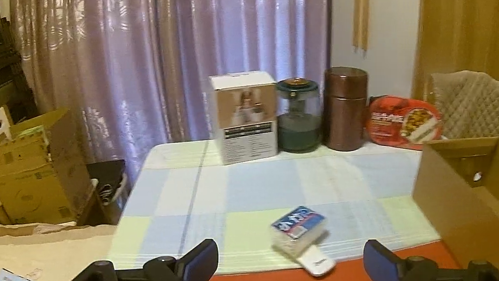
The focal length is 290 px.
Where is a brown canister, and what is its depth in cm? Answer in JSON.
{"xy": [345, 93], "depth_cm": 65.1}
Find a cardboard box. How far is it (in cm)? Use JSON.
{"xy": [462, 186], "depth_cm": 38.5}
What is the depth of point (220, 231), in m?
0.480
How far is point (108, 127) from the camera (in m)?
1.432
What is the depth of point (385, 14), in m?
0.851
